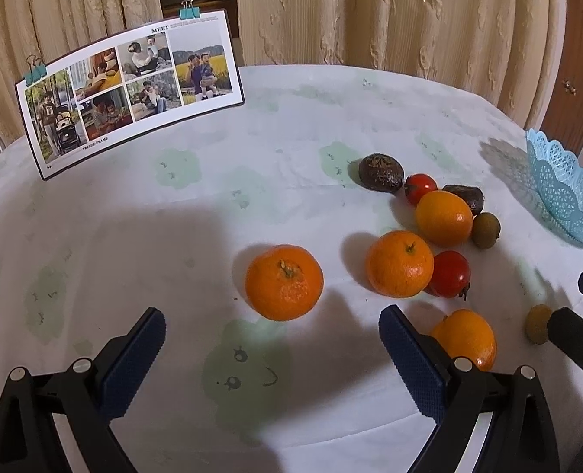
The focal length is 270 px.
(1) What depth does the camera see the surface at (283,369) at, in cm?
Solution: 12 cm or so.
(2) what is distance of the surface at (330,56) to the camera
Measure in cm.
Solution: The camera is 51 cm from the surface at (330,56).
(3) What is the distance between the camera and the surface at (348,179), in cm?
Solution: Close to 22 cm.
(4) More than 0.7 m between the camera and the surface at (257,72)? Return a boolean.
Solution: False
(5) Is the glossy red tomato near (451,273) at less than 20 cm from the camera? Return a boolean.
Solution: True
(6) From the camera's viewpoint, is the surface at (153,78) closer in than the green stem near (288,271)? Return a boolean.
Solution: False
